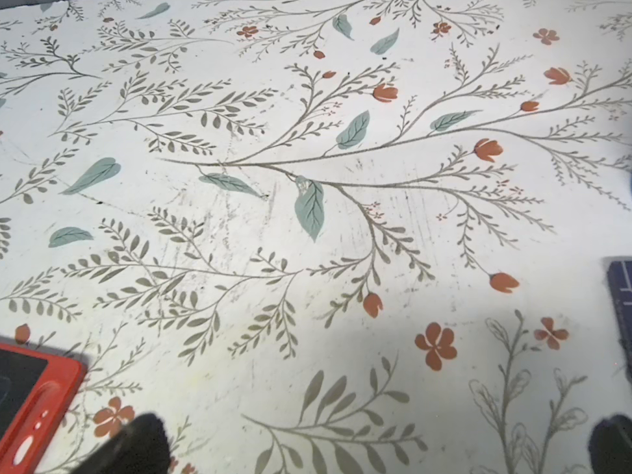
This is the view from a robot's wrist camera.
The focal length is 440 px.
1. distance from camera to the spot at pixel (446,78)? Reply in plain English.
The spot at pixel (446,78) sits about 25.5 cm away.
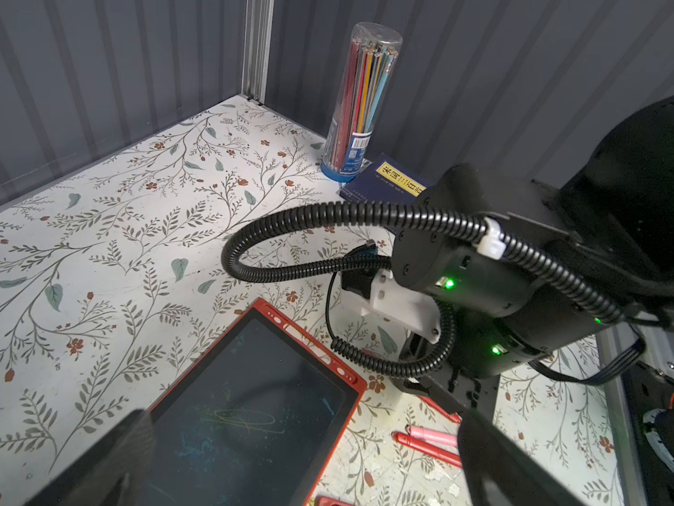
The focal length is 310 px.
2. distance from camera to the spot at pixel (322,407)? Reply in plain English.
The spot at pixel (322,407) sits about 29.6 cm away.
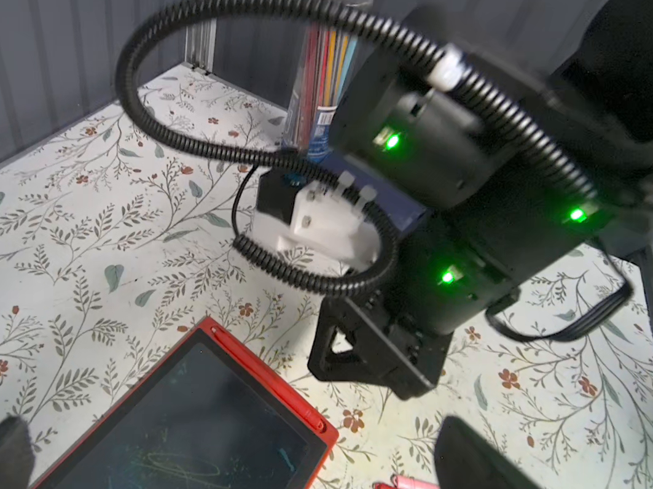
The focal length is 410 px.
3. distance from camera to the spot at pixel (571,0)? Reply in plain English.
The spot at pixel (571,0) sits about 51.6 cm away.
